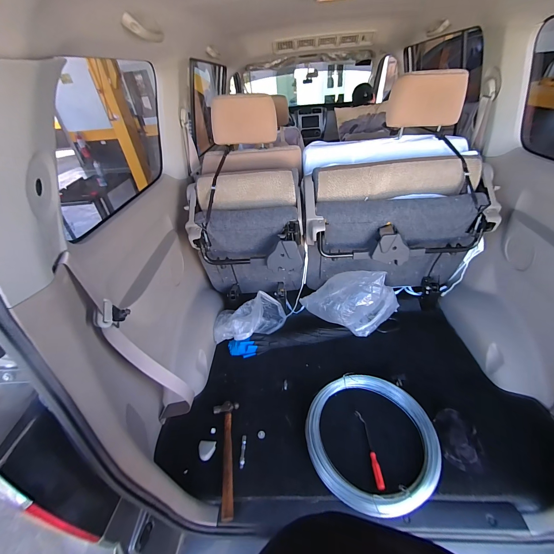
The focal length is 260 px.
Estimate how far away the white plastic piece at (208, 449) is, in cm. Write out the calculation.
Edge pixels: (205, 440), (205, 461)
Actual size ≈ 7.4 cm
Size in the image = 461 − 440 = 21 px
Distance = focal length × actual size ÷ size in the image = 260 × 7.4 ÷ 21 = 91.6 cm
